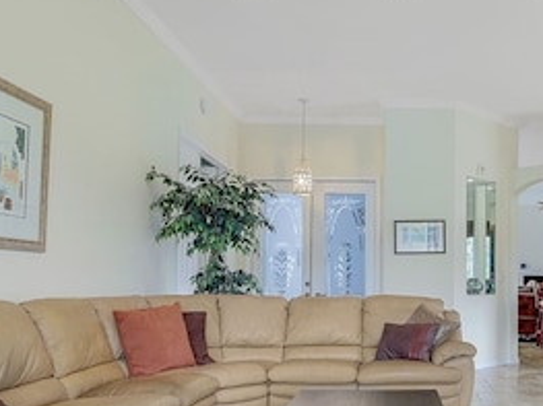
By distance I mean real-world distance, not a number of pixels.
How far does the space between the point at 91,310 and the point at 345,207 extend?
153 inches

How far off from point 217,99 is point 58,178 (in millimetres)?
3035

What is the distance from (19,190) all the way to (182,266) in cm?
235

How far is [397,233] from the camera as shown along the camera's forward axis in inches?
241

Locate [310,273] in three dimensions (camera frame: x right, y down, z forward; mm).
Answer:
(532, 891, 6837)

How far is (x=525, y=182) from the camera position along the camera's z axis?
6570mm

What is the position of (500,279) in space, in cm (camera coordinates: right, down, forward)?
(284, 93, 624)

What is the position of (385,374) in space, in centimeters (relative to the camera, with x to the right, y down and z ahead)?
(77, 117, 352)

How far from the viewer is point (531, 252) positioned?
12.2 metres

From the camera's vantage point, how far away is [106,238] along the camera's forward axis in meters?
4.20

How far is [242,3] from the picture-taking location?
14.5ft

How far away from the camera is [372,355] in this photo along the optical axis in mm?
4087

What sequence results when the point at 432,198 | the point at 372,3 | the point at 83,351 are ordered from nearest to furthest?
the point at 83,351
the point at 372,3
the point at 432,198

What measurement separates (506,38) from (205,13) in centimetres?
242

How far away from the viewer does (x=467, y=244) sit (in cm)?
609

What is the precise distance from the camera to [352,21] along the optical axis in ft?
14.6

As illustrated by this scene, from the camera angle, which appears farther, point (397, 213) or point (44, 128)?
point (397, 213)

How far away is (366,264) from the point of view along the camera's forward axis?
21.8ft

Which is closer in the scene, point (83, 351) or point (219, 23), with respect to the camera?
point (83, 351)

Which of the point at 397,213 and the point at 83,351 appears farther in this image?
the point at 397,213

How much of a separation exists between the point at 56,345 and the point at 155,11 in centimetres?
273

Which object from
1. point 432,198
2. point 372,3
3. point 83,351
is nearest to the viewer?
point 83,351

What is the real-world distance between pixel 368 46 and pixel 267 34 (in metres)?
0.85
